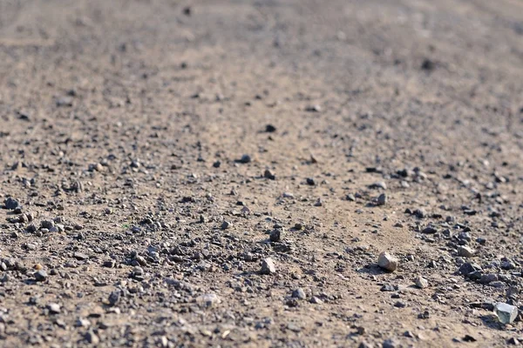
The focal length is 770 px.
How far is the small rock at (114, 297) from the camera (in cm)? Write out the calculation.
Opposite edges: (114, 290), (114, 305)
True size ~ 9.0 cm
Size in the image = 305 - 290 = 15 px
Depth = focal length * true size / size in the image = 770 * 9.0 / 15 = 462.0 cm
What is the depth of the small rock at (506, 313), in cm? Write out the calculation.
Opposite edges: (494, 312), (518, 312)
True size ~ 15.4 cm
Size in the image = 518 - 494 = 24 px
Depth = focal length * true size / size in the image = 770 * 15.4 / 24 = 494.1 cm
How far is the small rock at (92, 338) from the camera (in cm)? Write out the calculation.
Opposite edges: (86, 331), (97, 343)
True size ~ 8.8 cm
Size in the image = sqrt((97 - 86)**2 + (343 - 331)**2) = 16 px
Depth = focal length * true size / size in the image = 770 * 8.8 / 16 = 423.5 cm
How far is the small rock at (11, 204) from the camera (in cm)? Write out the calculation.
Opposite edges: (4, 203), (19, 203)
True size ~ 12.1 cm
Size in the image = 19 - 4 = 15 px
Depth = focal length * true size / size in the image = 770 * 12.1 / 15 = 621.1 cm
